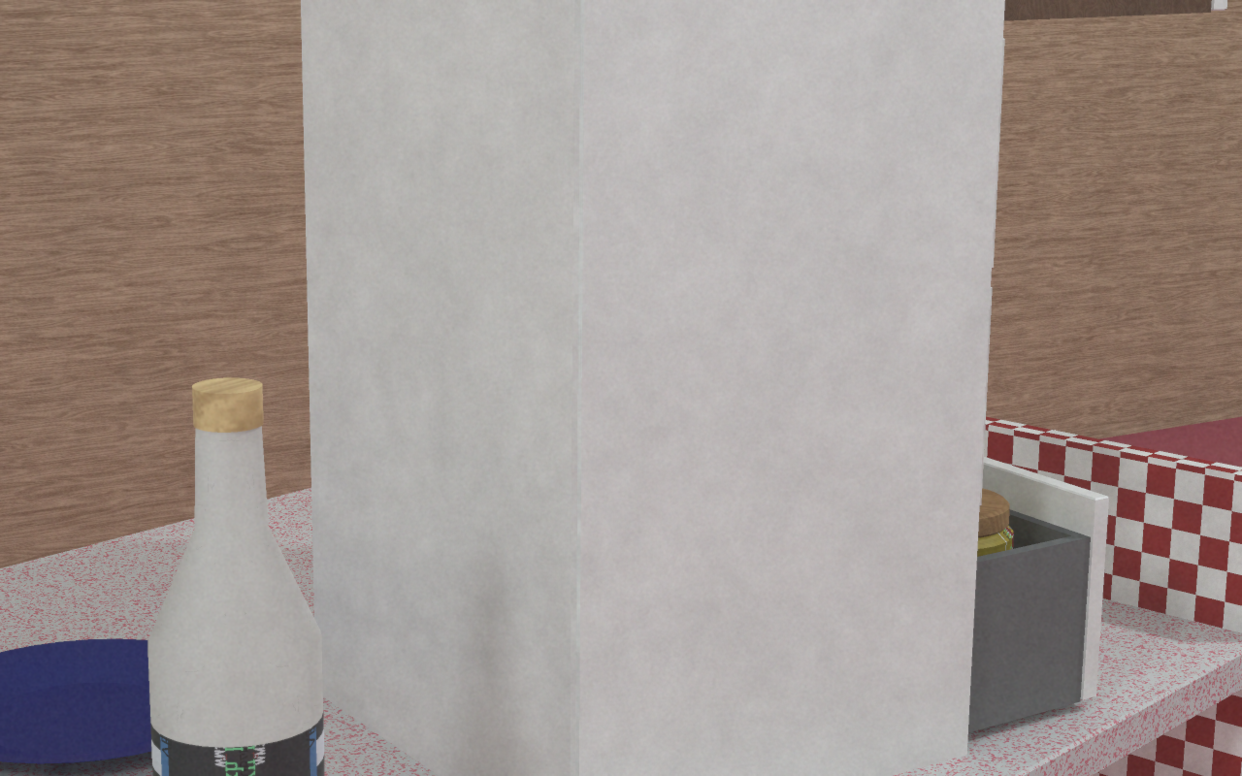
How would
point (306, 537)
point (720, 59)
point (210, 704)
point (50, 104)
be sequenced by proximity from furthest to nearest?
point (50, 104) > point (306, 537) > point (720, 59) > point (210, 704)

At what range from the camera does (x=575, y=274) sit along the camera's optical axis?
1115 millimetres

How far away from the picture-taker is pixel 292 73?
3.921m

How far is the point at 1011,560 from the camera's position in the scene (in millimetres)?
1347

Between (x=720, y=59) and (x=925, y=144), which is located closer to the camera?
(x=720, y=59)

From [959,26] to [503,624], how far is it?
1.356 feet

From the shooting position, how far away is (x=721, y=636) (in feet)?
3.975

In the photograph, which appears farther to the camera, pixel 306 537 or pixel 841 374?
pixel 306 537

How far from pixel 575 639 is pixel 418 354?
0.202 m

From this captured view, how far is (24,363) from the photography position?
378.6 cm

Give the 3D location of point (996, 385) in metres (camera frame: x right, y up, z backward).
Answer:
(0.830, 0.005, -4.898)

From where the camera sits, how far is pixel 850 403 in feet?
4.039

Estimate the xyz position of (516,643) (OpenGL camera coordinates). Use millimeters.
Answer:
(-57, -139, -1206)

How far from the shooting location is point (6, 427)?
3.792 m

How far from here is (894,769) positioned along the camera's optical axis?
1.308 metres

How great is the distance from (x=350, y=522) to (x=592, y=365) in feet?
0.954

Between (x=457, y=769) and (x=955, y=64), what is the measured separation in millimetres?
490
